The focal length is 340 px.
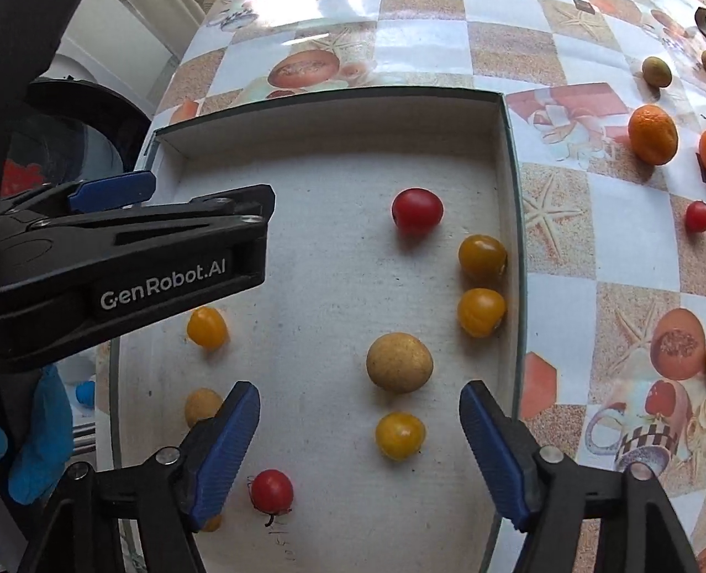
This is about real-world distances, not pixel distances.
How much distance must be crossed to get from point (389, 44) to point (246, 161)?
0.131 metres

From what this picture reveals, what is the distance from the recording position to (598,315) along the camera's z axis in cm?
14.2

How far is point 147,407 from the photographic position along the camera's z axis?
186mm

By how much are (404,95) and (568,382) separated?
16.8 cm

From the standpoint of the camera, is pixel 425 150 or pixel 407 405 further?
pixel 425 150

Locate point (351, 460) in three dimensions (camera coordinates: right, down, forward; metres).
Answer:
(-0.001, 0.087, 0.154)

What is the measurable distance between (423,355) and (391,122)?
0.124 meters

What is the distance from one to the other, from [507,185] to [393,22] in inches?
6.75

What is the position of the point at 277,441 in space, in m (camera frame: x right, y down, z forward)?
(-0.040, 0.082, 0.163)

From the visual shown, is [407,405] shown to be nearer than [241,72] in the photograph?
Yes

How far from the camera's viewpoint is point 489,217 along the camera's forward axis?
0.531 ft

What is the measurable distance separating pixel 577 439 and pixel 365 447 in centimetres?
11.1

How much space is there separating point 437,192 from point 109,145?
0.590 meters

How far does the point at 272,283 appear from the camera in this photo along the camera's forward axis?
17.9 centimetres

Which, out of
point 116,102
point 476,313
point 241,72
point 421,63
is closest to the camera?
point 476,313

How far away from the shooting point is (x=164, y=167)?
0.645 feet

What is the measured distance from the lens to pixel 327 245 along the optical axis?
176mm

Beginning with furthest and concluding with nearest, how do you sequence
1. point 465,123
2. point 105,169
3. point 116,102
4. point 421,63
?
point 105,169
point 116,102
point 421,63
point 465,123

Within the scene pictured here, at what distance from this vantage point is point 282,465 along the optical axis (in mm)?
161

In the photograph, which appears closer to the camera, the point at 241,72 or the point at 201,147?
the point at 201,147

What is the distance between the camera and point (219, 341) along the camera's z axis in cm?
17.1

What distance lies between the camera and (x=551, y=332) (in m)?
0.148

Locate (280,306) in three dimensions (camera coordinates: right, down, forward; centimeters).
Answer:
(-3.8, 1.0, 17.6)
